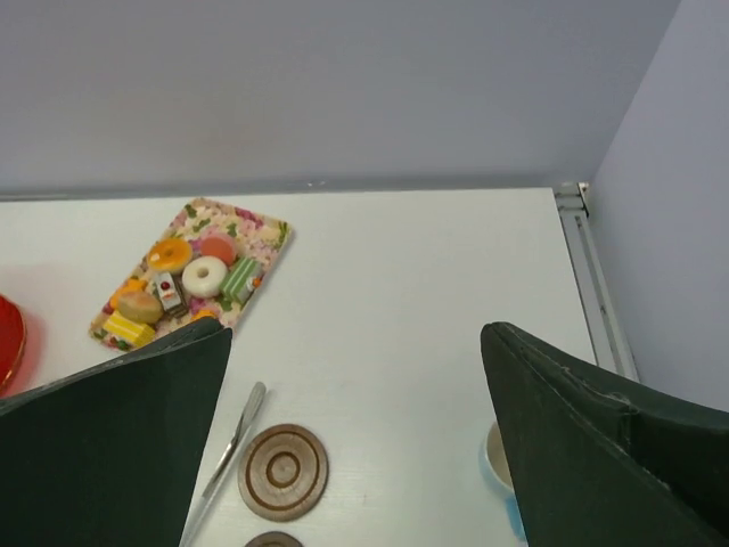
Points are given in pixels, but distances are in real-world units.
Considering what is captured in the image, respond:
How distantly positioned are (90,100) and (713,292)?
0.857 m

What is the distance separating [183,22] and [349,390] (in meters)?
0.520

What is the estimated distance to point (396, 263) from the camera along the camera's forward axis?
69.6 cm

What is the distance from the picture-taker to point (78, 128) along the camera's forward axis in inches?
28.41

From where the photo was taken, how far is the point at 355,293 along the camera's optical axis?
673 millimetres

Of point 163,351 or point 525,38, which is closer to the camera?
point 163,351

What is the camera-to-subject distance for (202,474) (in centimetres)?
54.8

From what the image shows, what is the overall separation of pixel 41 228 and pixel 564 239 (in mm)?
907

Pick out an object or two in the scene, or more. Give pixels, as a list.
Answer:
- light-blue cup (498, 459)

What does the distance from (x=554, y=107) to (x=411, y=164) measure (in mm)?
234

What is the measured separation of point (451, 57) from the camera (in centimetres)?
59.2

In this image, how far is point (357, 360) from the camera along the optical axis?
0.613 m

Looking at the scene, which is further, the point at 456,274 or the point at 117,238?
the point at 117,238

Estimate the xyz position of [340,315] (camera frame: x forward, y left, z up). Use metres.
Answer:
(0.655, 0.031, -0.066)

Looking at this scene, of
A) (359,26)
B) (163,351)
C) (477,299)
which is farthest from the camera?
(477,299)

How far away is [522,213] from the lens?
730mm

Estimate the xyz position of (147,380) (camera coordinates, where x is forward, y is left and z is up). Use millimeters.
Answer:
(94, 45, -23)

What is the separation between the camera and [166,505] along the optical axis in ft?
0.339
